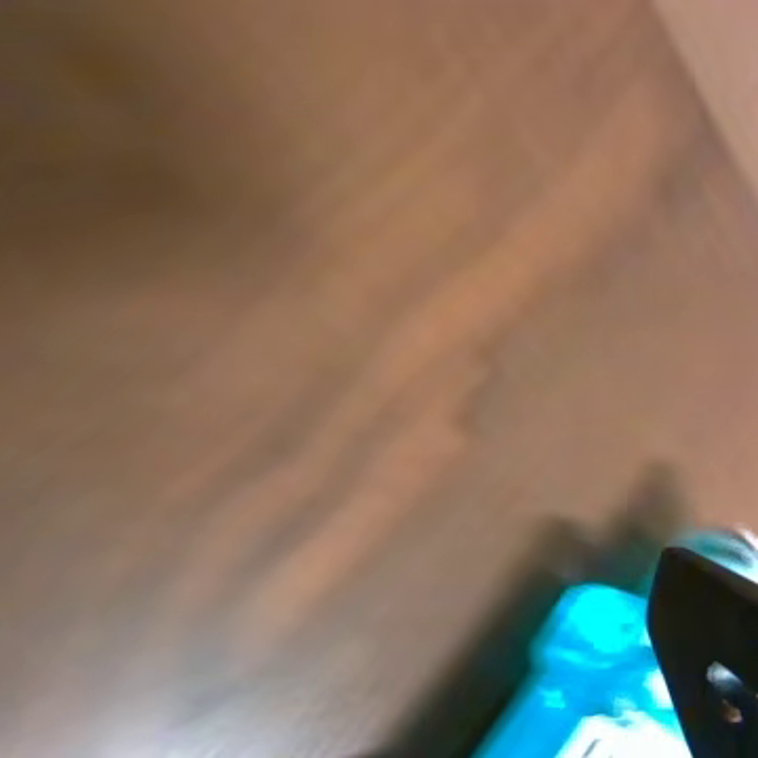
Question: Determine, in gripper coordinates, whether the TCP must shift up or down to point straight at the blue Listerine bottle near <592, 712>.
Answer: down

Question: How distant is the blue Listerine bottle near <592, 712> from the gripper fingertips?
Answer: 15 cm

